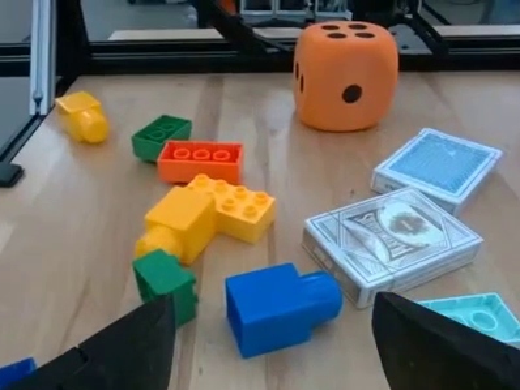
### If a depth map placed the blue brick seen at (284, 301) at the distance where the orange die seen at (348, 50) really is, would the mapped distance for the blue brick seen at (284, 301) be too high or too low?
Too high.

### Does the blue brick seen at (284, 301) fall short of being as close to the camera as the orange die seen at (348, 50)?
No.

